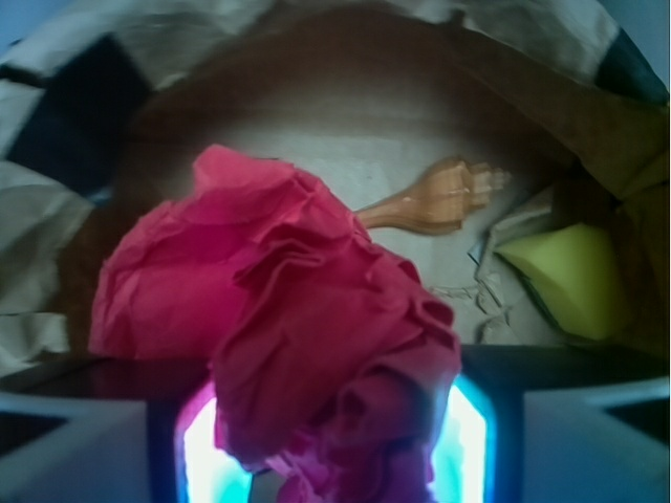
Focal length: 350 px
Q: How far off is pixel column 512, row 140 from whoever took this picture? Measure in centimeters.
A: 17.2
Q: Locate a yellow sponge wedge with one point. Answer "skip" if you can't see it.
A: column 570, row 275
